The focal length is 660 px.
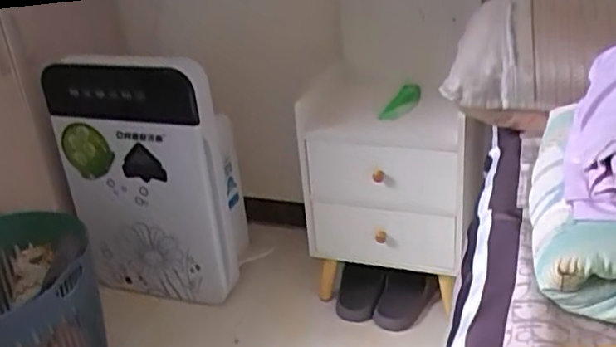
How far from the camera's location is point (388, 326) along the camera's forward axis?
139.5 centimetres

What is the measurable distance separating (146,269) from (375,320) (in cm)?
50.9

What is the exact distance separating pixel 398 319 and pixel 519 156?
0.604 m

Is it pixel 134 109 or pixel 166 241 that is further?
pixel 166 241

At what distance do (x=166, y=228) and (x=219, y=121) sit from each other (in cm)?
25.3

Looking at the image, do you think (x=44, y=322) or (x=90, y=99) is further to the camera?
(x=90, y=99)

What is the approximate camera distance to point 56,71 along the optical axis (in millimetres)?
1250

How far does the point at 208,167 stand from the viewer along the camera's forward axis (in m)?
1.307

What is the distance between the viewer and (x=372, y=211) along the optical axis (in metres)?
1.264

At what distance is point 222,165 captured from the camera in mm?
1332

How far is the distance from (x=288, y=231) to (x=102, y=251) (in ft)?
1.365

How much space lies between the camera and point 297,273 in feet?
4.975

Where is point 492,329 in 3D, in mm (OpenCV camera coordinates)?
(171, 144, 610)

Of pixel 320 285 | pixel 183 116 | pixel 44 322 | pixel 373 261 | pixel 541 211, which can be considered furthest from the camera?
pixel 320 285

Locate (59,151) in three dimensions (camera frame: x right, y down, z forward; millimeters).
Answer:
(-509, -45, 1350)

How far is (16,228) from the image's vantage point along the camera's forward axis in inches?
49.53

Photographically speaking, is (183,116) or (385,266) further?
(385,266)

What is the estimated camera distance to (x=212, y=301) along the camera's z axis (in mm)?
1461

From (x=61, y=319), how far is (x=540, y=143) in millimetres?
805

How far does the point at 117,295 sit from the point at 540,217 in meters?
1.059

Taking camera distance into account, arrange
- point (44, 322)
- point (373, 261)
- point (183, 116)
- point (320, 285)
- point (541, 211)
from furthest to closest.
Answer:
1. point (320, 285)
2. point (373, 261)
3. point (183, 116)
4. point (44, 322)
5. point (541, 211)

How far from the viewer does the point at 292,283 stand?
152.8 centimetres

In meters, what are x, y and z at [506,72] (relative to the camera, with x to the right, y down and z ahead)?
(0.276, -0.141, 0.920)
